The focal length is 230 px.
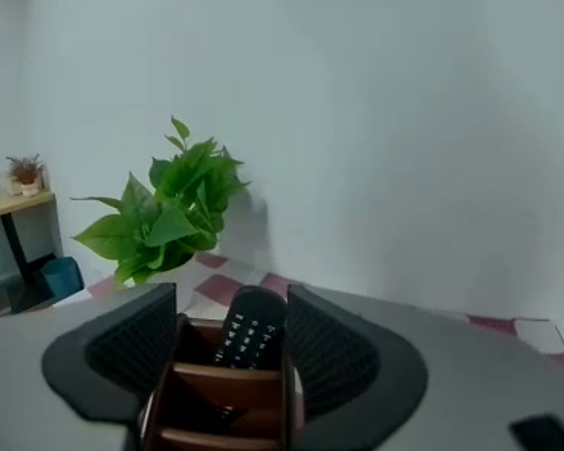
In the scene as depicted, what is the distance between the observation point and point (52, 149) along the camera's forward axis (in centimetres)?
74.1

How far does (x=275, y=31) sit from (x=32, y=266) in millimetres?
2174

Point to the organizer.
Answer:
(220, 436)

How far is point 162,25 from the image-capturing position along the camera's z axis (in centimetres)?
32.6

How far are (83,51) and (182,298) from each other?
84.0cm

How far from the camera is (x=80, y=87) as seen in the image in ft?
1.644

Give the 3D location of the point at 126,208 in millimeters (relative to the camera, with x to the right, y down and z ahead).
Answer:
(-211, -16, 271)

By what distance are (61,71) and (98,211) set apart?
0.621 meters

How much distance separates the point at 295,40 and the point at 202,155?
8.74 inches

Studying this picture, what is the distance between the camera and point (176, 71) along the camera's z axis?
1.186ft

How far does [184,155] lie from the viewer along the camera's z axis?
1.013ft

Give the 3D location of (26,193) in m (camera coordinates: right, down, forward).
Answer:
(-1.456, -0.109, 0.833)

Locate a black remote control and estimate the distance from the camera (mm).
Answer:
(248,337), 181 mm

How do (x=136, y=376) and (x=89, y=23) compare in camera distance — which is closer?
(x=136, y=376)

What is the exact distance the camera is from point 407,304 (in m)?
0.385

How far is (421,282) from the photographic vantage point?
1.186 feet

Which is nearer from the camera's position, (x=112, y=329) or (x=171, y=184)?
(x=112, y=329)

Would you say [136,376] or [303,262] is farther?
[303,262]

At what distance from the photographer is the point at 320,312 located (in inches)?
3.26
